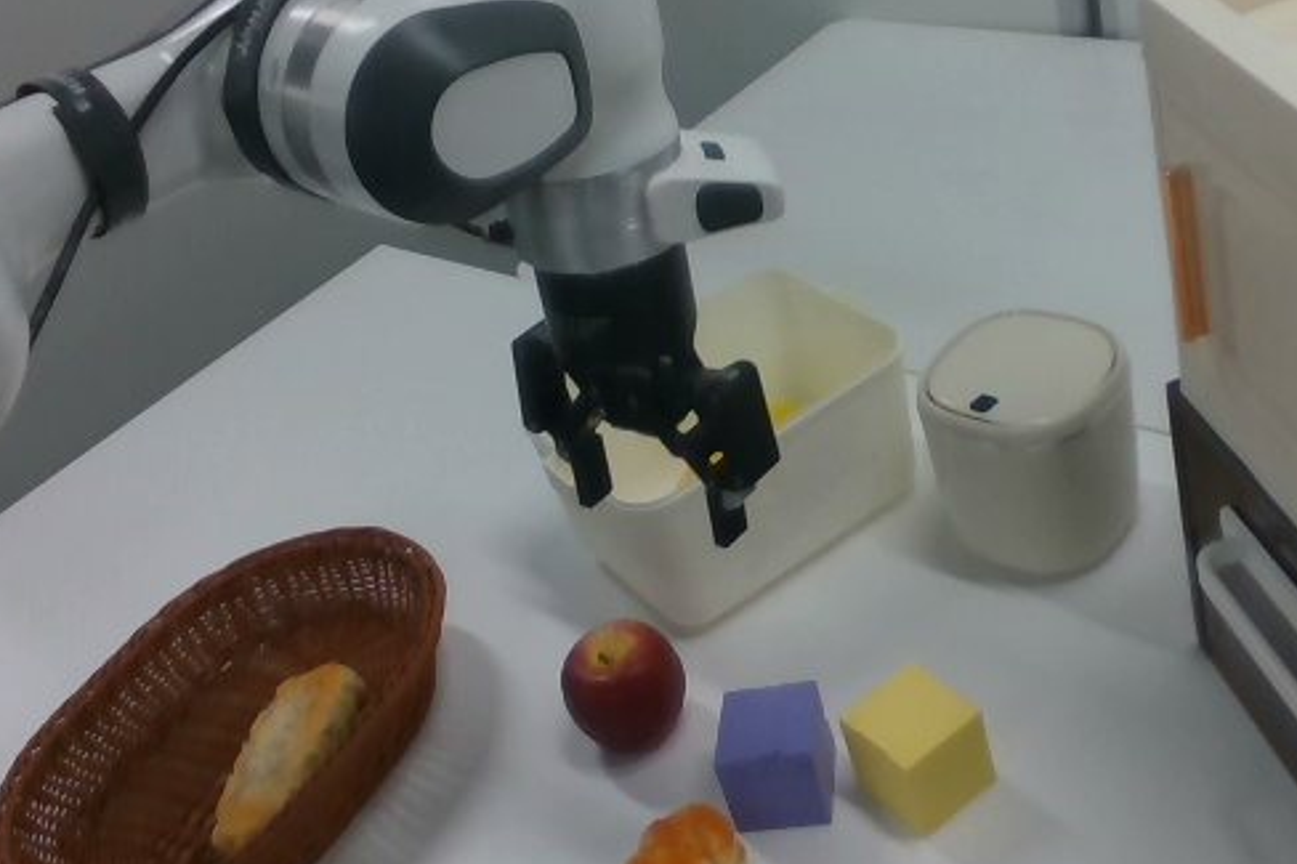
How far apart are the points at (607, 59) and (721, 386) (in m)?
0.168
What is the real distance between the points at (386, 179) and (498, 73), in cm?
6.1
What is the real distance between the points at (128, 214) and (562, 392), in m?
0.261
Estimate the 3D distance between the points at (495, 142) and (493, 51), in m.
0.036
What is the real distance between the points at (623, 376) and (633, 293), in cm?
6.4
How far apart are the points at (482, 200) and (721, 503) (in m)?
0.225
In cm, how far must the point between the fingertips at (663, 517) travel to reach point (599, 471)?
4.6
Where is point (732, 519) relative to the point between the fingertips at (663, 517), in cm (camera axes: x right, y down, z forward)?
3.8, -0.4, -4.2
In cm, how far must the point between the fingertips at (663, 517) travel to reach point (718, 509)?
5.7
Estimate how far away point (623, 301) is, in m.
0.758
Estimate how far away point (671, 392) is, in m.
0.791
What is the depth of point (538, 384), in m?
0.848
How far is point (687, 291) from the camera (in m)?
0.783
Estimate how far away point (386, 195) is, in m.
0.643
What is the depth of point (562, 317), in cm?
77.0
